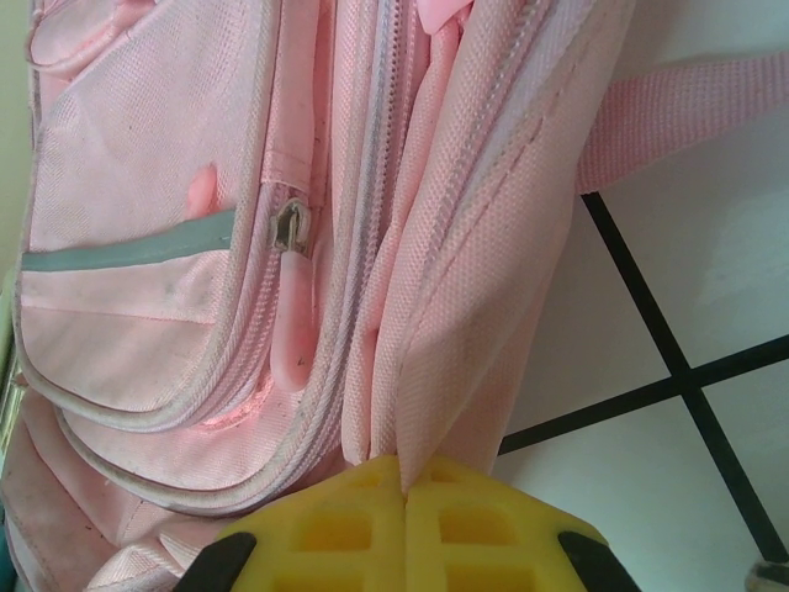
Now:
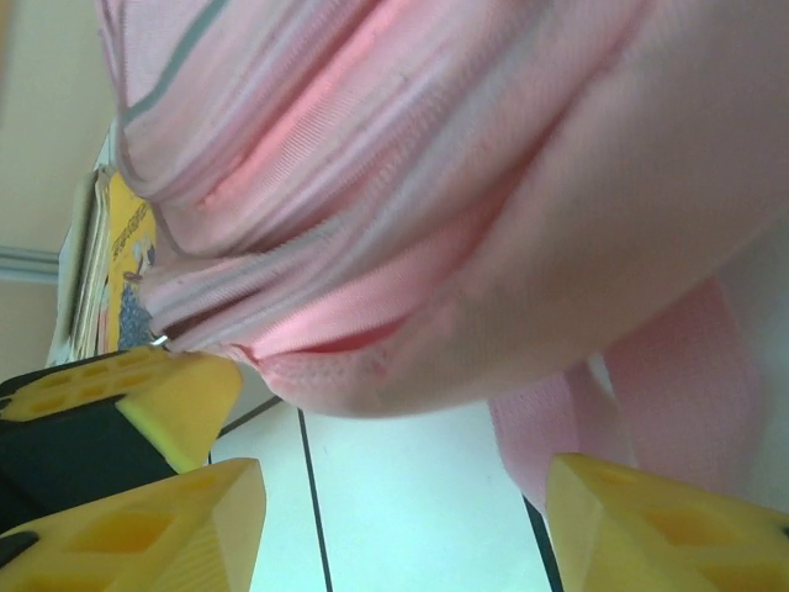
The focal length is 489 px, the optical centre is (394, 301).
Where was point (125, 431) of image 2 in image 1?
out of view
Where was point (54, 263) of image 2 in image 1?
out of view
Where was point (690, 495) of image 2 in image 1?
on the gripper
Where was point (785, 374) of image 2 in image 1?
out of view
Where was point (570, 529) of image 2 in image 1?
on the gripper
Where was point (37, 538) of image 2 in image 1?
on the gripper
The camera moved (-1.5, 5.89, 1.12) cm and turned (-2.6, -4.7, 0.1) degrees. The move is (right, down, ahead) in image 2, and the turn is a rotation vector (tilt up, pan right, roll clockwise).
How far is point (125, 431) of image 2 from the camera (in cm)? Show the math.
Same point in image 1: out of view, so can't triangulate
Depth by eye ≈ 14.0 cm
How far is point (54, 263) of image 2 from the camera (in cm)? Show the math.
Same point in image 1: out of view, so can't triangulate
Depth by eye ≈ 79.4 cm
